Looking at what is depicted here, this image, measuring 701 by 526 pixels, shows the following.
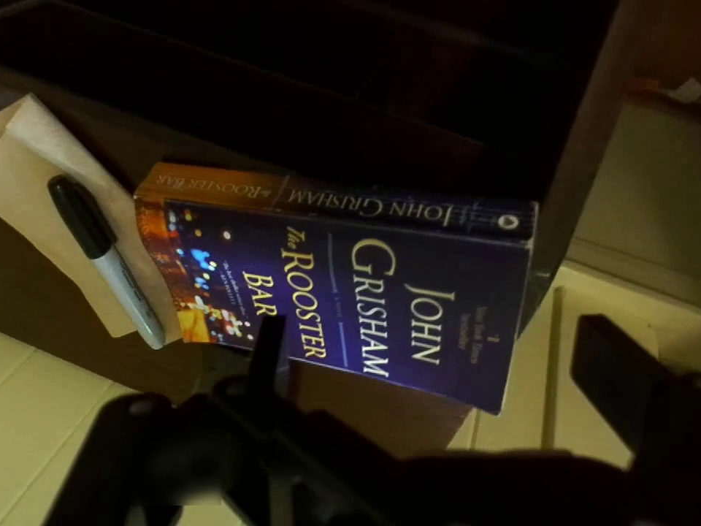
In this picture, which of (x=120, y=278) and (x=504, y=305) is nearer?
(x=504, y=305)

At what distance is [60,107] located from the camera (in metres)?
0.28

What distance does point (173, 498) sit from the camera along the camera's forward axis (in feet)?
0.36

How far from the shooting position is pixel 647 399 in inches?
5.03

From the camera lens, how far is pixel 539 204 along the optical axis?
0.25m

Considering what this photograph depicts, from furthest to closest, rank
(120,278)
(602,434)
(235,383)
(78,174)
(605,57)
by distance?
(602,434) → (120,278) → (78,174) → (605,57) → (235,383)

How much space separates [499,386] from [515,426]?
0.31m

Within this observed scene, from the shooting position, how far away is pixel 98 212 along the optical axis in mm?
315

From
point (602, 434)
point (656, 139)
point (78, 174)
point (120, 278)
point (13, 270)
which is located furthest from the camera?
point (656, 139)

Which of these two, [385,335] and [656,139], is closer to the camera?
[385,335]

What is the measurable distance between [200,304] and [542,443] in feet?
1.27

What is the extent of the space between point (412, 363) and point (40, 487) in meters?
0.33

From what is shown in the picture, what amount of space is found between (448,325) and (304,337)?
0.08 metres

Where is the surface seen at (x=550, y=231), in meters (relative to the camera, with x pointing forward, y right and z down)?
(0.251, 0.093, -0.015)

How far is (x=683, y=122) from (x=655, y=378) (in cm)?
125.6

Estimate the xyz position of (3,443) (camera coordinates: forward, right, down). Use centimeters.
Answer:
(42.6, -28.2, 14.6)

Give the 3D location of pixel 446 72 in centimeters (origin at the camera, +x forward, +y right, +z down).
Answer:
(45.2, 8.0, -15.9)

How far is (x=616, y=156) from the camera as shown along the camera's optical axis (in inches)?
38.85

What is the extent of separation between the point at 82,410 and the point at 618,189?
850 millimetres

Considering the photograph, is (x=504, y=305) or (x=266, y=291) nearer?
(x=504, y=305)

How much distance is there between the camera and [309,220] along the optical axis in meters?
0.24

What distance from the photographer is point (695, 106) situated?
120.3 centimetres

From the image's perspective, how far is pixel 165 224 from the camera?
0.26 m
